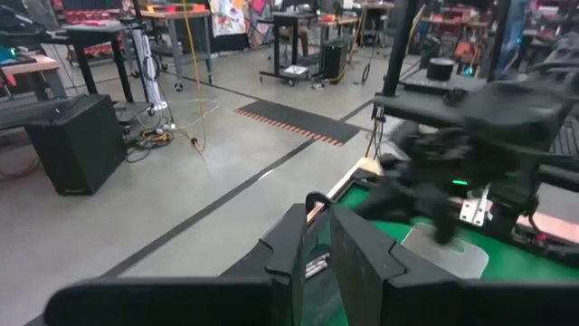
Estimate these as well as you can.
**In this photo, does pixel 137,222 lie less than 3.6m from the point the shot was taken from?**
yes

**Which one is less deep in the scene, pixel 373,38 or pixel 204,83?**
pixel 204,83

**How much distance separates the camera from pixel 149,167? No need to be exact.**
approximately 2.4m

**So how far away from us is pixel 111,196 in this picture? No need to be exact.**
approximately 2.1m

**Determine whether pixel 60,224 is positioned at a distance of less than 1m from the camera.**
no

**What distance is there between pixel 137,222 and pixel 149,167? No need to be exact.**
approximately 0.7m

